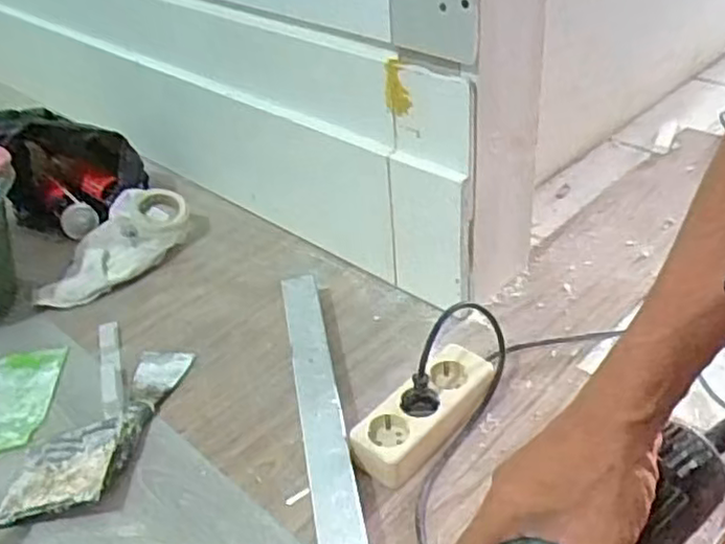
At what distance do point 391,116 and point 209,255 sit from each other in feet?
1.057

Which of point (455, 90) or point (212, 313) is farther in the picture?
point (212, 313)

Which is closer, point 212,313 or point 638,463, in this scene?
point 638,463

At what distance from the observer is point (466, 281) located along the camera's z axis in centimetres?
76.8

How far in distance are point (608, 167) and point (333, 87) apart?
46.0 cm

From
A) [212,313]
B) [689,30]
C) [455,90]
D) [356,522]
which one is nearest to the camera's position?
[356,522]

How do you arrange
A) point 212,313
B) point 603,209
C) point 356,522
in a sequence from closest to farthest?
point 356,522, point 212,313, point 603,209

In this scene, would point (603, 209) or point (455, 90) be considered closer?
point (455, 90)

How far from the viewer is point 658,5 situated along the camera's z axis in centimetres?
119.9

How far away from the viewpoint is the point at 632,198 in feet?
3.190

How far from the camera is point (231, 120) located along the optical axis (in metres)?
0.968

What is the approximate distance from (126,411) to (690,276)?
53.5 cm

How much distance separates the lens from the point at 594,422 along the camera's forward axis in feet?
1.209

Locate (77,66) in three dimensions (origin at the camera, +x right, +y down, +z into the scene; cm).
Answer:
(-43.5, -31.4, 110.1)

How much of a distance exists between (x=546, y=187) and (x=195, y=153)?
514 mm

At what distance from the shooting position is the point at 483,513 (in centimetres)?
39.0

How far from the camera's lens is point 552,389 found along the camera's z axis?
706 millimetres

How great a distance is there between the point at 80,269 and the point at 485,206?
492 mm

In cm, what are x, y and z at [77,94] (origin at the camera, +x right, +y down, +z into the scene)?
(-45.7, -28.5, 115.7)

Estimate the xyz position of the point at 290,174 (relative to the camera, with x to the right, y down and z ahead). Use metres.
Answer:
(-0.091, -0.123, 0.908)

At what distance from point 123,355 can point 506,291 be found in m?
0.435

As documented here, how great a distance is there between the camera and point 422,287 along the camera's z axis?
0.814m

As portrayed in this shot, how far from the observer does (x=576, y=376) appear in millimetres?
719
